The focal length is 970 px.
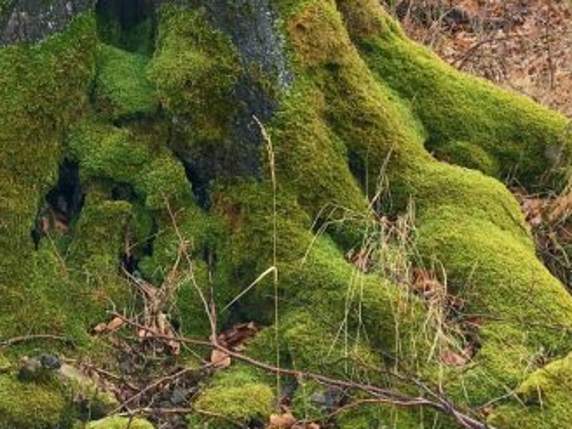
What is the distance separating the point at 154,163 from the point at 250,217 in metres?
0.43

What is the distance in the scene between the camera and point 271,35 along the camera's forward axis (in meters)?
3.86

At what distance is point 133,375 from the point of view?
11.1ft

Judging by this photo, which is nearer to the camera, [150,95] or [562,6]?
[150,95]

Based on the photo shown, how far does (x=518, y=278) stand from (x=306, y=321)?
0.81m

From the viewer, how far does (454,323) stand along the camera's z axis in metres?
3.58

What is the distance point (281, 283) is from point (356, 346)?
15.3 inches

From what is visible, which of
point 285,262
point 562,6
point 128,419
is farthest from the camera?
point 562,6

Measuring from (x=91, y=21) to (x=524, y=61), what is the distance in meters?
4.90

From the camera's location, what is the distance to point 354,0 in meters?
4.45

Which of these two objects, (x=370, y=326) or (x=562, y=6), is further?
(x=562, y=6)

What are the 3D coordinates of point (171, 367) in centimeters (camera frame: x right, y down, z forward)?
(-41, 53, 344)

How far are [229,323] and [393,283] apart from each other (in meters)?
0.62

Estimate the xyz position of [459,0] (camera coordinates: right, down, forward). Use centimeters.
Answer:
(168, -212, 987)

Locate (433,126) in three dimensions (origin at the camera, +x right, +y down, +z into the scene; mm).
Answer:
(649, -406, 4558)

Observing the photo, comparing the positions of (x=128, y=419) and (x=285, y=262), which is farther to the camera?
(x=285, y=262)

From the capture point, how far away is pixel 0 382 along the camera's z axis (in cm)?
317

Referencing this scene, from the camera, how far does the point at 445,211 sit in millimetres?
3993

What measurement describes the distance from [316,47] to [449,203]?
81 cm

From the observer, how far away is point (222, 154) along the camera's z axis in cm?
383

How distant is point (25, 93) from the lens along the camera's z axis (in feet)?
11.9

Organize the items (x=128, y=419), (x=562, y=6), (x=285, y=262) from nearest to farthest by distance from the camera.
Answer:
(x=128, y=419) < (x=285, y=262) < (x=562, y=6)

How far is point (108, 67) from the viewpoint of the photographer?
3.83 meters
